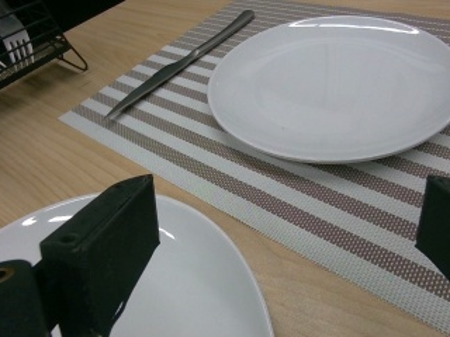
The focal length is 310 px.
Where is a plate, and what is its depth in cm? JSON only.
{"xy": [336, 89], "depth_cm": 25.5}
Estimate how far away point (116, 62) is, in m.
0.356
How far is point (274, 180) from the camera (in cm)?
20.6
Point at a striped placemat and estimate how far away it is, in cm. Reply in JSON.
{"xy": [336, 211], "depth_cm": 18.4}
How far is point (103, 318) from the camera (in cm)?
6.4
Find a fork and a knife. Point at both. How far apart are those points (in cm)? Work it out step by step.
Fork: pixel (7, 24), depth ≈ 31.3 cm
Knife: pixel (163, 75), depth ≈ 30.9 cm
Gap across the image ≈ 17.2 cm
Depth gap = 31.3 − 30.9 = 0.4 cm
Straight-line distance = √(gap across the image² + depth gap²) = √(17.2² + 0.4²) = 17.2 cm
